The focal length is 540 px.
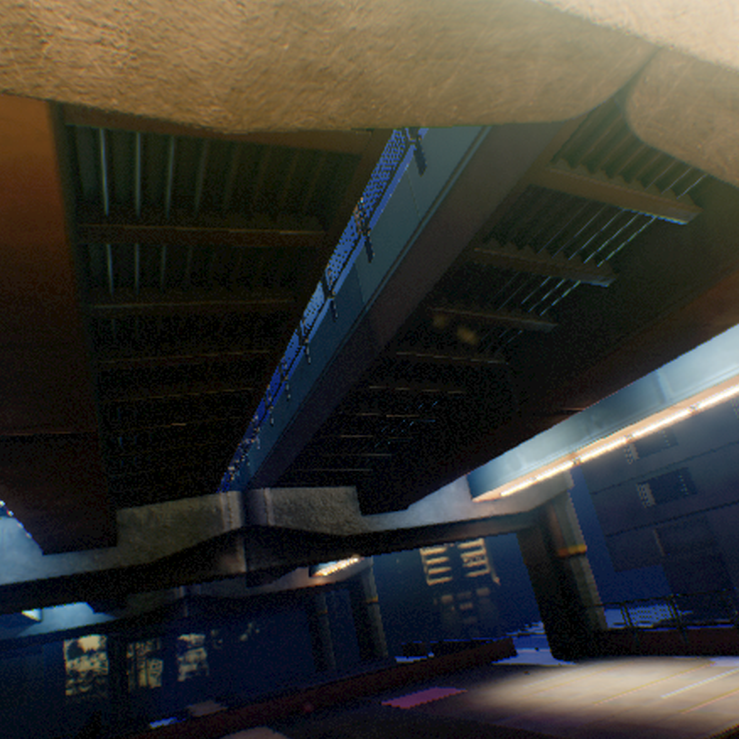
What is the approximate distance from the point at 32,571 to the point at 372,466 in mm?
11816

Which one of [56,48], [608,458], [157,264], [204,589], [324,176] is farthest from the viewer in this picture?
[204,589]

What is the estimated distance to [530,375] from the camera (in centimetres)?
1264

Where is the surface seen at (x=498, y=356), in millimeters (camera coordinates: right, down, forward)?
(3184, -223, 13464)

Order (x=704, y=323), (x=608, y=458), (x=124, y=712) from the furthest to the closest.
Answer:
(x=124, y=712) → (x=608, y=458) → (x=704, y=323)

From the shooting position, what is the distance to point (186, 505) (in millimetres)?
19048

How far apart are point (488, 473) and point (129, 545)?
46.7ft

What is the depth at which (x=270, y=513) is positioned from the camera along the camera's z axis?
20047 mm

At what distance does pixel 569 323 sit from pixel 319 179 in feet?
21.2

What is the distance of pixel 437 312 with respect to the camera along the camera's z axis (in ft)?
35.8

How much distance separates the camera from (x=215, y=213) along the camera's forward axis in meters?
7.73

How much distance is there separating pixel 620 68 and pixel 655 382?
12.9 m

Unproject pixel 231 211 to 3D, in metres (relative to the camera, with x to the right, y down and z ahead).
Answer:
(-1.91, -2.13, 7.81)

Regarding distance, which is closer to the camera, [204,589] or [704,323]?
[704,323]

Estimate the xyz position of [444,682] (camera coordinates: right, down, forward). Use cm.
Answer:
(358, 1495, 2405)

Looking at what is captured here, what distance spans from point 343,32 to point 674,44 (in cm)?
171

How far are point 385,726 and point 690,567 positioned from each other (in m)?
27.4

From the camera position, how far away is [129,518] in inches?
714

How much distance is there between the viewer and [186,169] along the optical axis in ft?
22.8

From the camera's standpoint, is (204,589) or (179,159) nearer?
(179,159)

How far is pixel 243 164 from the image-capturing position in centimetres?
715

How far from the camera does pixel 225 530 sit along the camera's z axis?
19124 mm

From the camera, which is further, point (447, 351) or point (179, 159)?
point (447, 351)
